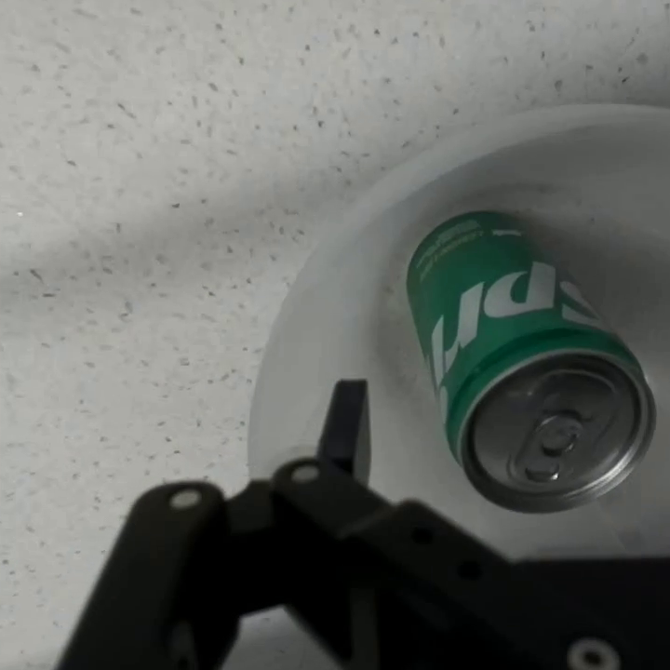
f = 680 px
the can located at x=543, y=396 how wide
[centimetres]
5.1
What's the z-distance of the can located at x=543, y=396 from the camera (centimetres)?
17.6
